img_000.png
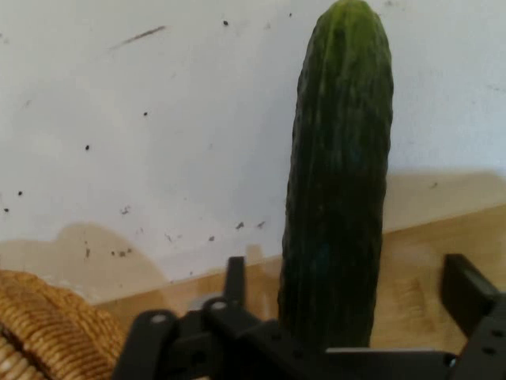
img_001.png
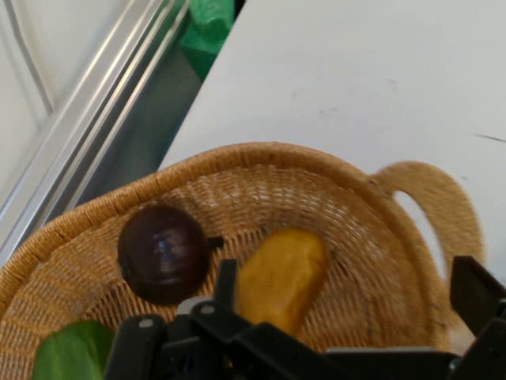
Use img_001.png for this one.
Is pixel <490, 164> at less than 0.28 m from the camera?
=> nope
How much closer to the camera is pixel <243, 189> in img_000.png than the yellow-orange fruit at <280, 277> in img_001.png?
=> 0.091 m
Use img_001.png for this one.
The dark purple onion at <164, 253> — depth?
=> 0.352 m
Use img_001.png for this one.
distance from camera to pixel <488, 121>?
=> 0.424 m
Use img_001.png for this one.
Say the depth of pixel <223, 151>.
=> 0.372 m
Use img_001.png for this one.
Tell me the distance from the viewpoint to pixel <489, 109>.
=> 0.428 m
